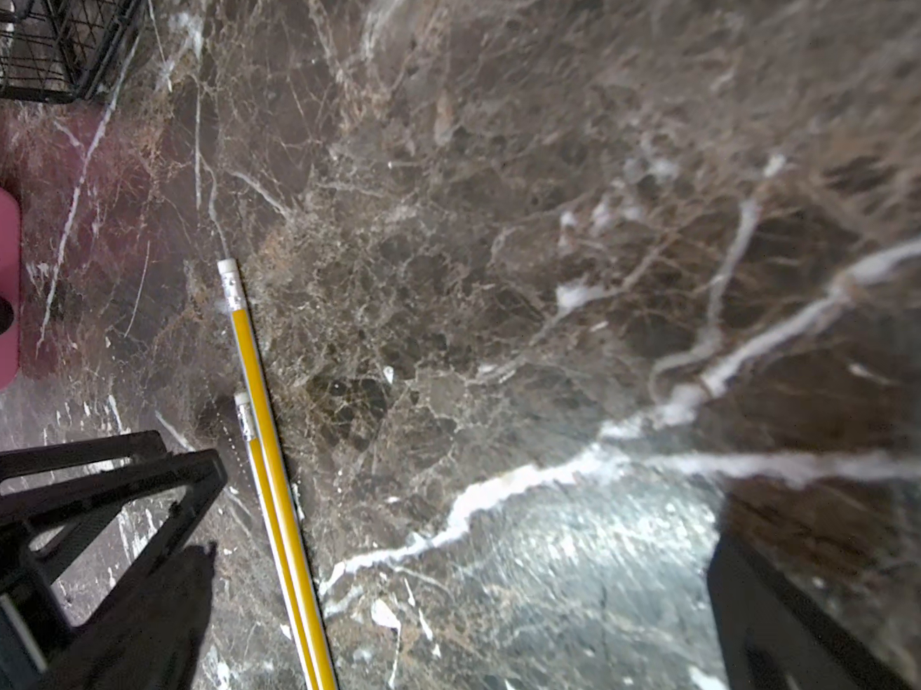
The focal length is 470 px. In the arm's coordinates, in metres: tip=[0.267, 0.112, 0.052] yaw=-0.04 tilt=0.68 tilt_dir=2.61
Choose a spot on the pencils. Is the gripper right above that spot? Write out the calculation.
Pencils: pixel (271, 464)
Going straight down, the gripper lands at: (546, 482)
Error right in the image: about -0.113 m
Error up in the image: about -0.026 m (measured in the arm's xy plane; from this camera angle, the point appears above the landing spot)
Image right, in the arm's axes = (cos(yaw), sin(yaw)) = (cos(-0.04), sin(-0.04)) = (0.999, -0.040)
Image up, in the arm's axes = (-sin(yaw), cos(yaw)) = (0.040, 0.999)
Move = error right * image right + error up * image up = -0.113 * (0.999, -0.040) + (-0.026) * (0.040, 0.999) = (-0.114, -0.021) m
New position = tip + move = (0.267, 0.112) + (-0.114, -0.021) = (0.153, 0.091) m
Length of the move = sqrt((-0.114)^2 + (-0.021)^2) = 0.116 m
Lined up (within 0.02 m)? 0.116 >= 0.02, so no
